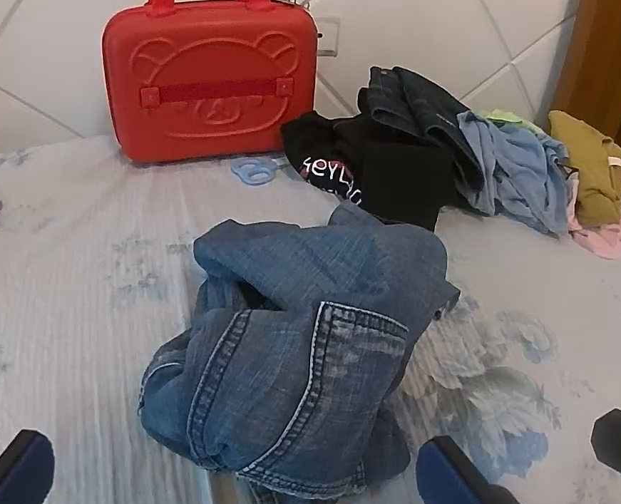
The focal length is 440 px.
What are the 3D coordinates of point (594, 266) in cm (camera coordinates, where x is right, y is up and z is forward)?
(46.2, -0.7, 60.7)

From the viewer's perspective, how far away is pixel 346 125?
63.7cm

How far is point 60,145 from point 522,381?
0.782 metres

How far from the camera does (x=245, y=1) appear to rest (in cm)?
55.1

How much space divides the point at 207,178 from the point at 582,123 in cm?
71.6

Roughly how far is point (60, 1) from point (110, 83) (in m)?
0.305

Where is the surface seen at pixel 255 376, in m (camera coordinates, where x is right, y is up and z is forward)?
(-0.027, -0.062, 0.212)

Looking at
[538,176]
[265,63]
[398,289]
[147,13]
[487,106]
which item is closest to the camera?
[398,289]

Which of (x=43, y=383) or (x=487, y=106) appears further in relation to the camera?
(x=487, y=106)

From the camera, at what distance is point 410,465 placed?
0.350 m

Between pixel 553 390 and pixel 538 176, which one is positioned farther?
pixel 538 176

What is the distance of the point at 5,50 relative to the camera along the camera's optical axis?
632mm

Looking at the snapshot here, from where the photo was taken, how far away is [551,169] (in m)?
0.662

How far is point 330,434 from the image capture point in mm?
230

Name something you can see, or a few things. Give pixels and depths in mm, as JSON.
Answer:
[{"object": "red bear-faced case", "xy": [208, 89], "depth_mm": 564}, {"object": "round bed", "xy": [60, 342], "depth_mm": 387}]

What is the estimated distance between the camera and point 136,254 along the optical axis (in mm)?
492

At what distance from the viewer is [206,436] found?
21.5cm

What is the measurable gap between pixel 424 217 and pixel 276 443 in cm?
40.4
